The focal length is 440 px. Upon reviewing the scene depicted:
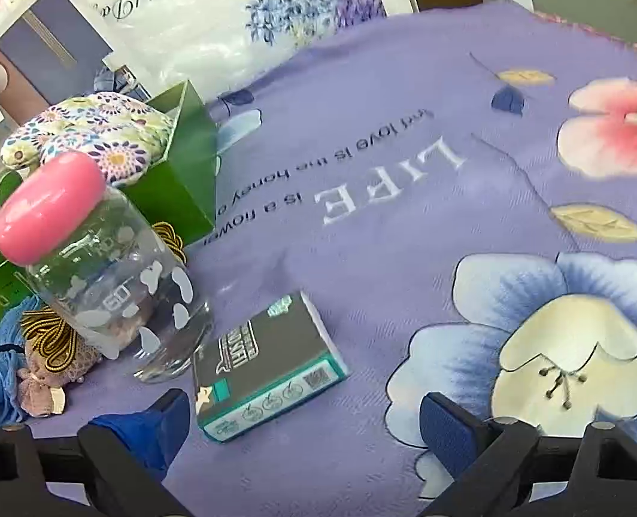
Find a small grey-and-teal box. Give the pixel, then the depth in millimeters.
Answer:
(266, 365), 174 millimeters

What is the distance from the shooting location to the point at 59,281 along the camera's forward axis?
0.609 feet

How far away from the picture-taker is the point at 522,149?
0.255 metres

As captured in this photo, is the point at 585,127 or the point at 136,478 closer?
the point at 136,478

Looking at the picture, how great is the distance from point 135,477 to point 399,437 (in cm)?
10.6

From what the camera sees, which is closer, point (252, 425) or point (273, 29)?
point (252, 425)

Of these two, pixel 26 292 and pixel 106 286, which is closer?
pixel 106 286

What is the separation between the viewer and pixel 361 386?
17.3 centimetres

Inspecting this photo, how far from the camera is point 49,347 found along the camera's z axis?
229 mm

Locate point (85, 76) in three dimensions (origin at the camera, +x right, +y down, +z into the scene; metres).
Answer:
(-0.275, -0.222, 0.451)

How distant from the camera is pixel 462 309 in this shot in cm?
18.2

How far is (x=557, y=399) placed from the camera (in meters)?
0.129

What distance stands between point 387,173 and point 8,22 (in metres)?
0.467

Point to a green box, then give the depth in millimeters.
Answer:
(183,179), 299 millimeters

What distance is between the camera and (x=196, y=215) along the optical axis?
0.310 metres

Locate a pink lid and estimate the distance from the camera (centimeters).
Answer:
[51, 209], 16.8 centimeters

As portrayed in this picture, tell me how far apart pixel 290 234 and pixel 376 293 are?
8.6cm

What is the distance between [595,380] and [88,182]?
0.719 ft

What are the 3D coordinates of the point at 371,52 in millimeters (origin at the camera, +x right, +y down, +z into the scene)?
(58, -223, 445)

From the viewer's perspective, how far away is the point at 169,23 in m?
0.448
